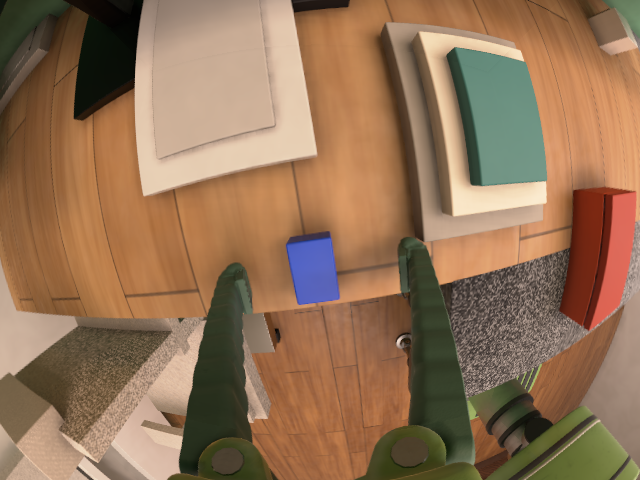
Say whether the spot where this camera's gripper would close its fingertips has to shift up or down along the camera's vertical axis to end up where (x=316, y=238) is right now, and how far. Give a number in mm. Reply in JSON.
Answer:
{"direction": "up", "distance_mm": 30}

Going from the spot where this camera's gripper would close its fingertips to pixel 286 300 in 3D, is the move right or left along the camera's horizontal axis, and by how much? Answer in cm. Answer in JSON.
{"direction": "left", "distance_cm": 3.8}

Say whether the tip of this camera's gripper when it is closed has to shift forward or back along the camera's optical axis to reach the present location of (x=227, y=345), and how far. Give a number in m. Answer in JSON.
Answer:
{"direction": "back", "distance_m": 0.126}

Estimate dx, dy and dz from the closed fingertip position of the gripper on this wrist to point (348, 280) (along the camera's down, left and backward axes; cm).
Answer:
(1.3, -2.6, -1.9)

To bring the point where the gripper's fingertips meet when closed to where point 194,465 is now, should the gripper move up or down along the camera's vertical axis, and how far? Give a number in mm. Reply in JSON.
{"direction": "down", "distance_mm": 35}

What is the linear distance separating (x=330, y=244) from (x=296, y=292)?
0.05m

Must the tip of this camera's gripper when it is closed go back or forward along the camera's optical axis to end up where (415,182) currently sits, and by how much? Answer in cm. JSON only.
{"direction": "back", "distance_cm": 2.0}

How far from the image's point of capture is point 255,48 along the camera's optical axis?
170mm

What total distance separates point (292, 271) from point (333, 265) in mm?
36

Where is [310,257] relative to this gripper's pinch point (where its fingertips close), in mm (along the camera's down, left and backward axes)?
(-14, 11, 18)

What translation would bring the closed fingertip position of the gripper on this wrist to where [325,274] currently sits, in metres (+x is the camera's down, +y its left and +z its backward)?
(0.002, -0.002, 0.014)

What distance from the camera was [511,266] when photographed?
9.78 inches

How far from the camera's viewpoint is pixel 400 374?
1.21 metres

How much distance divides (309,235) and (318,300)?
6.1 cm

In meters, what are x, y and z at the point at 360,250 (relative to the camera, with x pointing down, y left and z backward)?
(0.010, -0.040, -0.244)

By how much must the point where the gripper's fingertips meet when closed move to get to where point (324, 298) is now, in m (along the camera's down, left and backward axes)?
(0.025, -0.001, 0.009)

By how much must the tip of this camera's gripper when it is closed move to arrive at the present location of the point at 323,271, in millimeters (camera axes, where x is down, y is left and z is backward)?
(-1, 0, 15)

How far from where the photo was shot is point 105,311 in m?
0.27

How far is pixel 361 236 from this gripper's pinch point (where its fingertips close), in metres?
0.05

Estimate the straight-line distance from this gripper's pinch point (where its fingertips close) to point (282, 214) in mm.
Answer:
66
